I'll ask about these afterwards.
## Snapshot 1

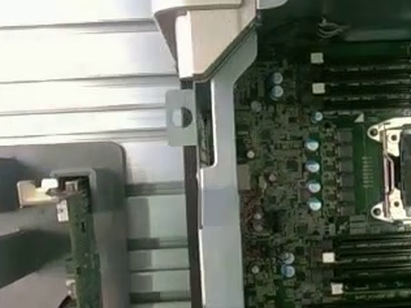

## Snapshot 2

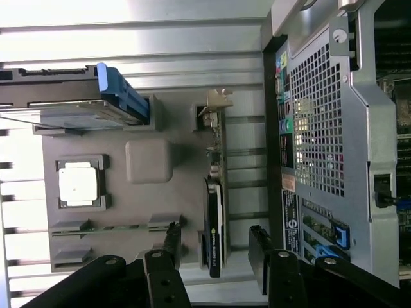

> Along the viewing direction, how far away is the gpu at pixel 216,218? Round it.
about 0.23 m
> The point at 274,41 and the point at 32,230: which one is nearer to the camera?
the point at 274,41
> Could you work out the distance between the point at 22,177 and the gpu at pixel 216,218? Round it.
about 0.25 m
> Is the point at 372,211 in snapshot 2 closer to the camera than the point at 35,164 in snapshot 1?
yes
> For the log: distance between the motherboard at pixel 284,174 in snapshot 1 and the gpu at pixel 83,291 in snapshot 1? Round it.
about 0.15 m
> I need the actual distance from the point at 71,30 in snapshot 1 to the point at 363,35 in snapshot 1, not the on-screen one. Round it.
about 0.21 m
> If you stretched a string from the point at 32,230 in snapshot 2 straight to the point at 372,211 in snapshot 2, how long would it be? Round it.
about 0.36 m
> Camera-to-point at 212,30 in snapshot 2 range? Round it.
about 0.31 m
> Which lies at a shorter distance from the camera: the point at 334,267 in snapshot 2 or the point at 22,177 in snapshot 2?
the point at 334,267 in snapshot 2
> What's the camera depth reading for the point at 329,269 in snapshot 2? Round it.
about 0.09 m
